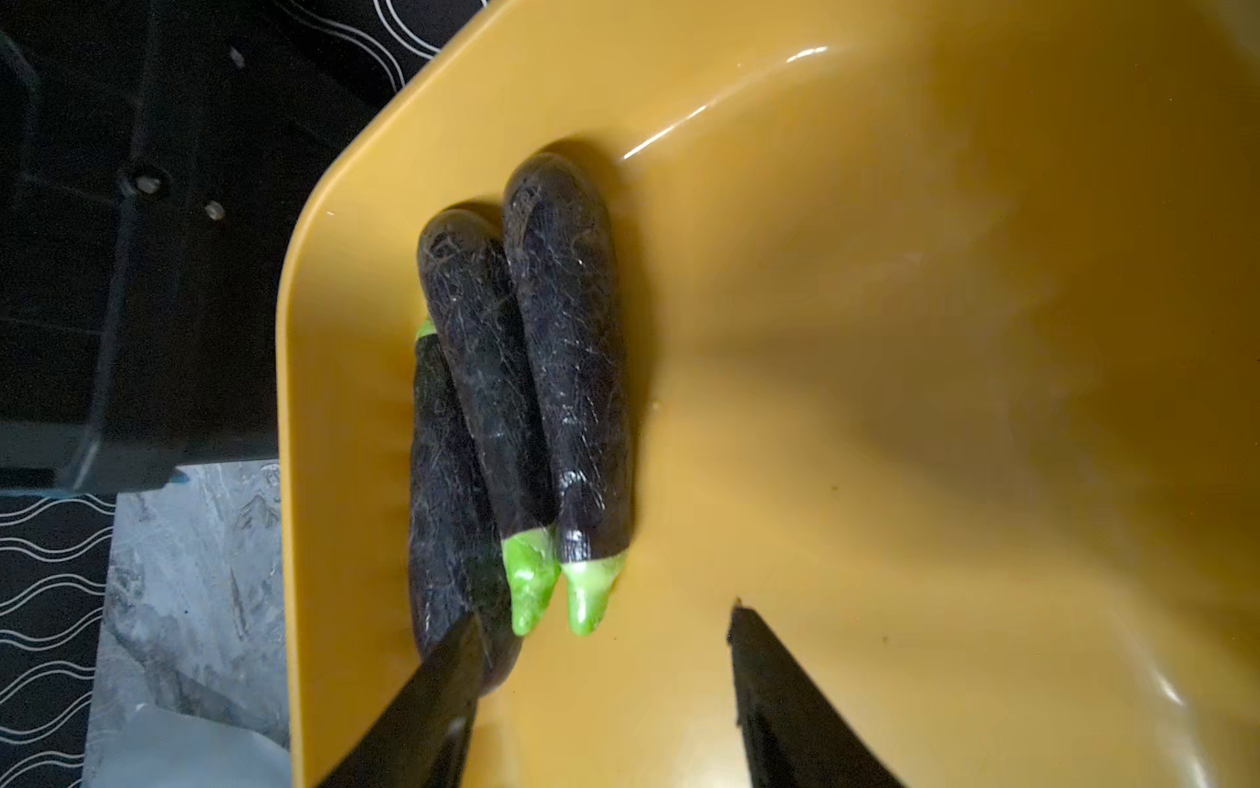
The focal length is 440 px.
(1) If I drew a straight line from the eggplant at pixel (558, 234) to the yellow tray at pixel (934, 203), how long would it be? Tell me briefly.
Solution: Roughly 10.8 centimetres in a straight line.
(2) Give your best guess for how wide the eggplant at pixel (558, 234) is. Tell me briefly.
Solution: Close to 2.8 centimetres.
